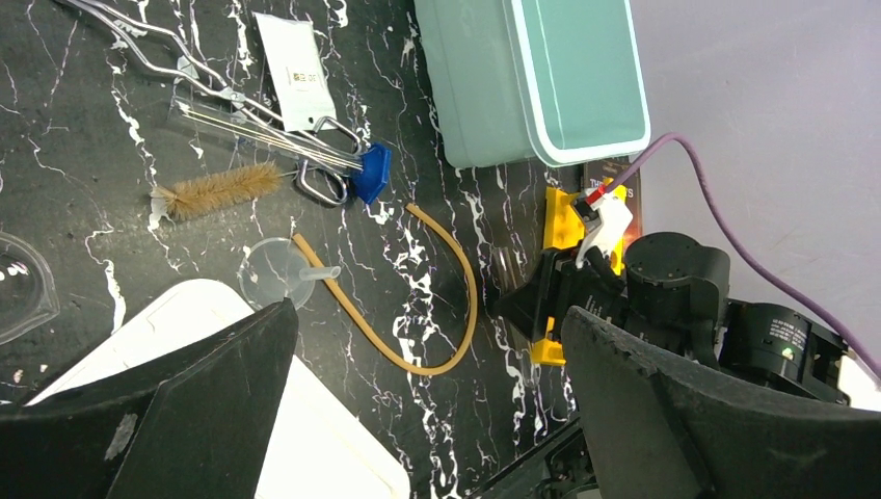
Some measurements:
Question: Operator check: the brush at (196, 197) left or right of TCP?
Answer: Left.

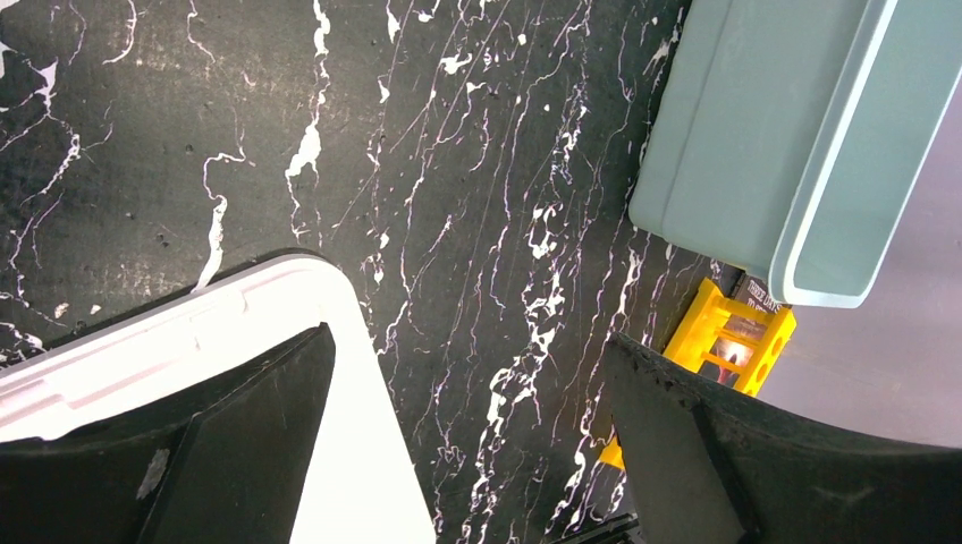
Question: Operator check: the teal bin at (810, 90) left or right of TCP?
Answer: Right.

